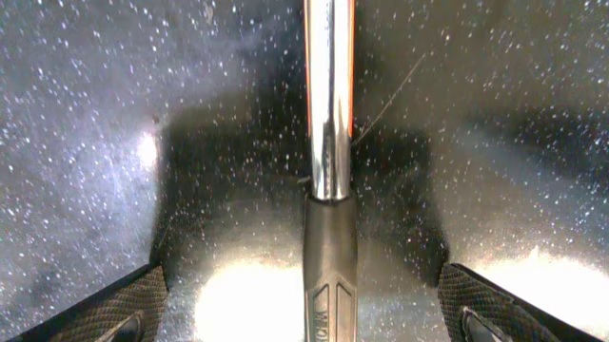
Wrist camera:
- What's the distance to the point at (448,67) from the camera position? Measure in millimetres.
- 82 mm.
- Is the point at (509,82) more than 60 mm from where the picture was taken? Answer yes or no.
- Yes.
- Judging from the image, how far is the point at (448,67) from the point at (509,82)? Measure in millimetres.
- 18 mm.
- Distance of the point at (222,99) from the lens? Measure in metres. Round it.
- 0.08 m.
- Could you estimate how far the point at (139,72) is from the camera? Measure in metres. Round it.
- 0.08 m.
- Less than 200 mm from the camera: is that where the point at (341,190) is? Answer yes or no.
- Yes.
